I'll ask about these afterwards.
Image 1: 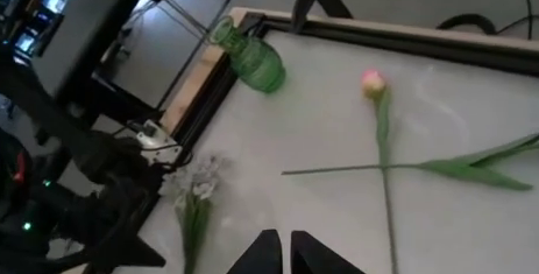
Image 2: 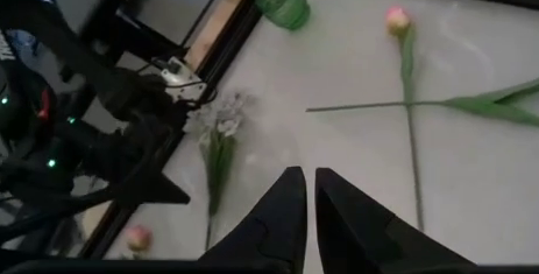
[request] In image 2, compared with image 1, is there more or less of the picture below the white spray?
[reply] More.
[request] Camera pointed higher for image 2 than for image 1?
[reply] No.
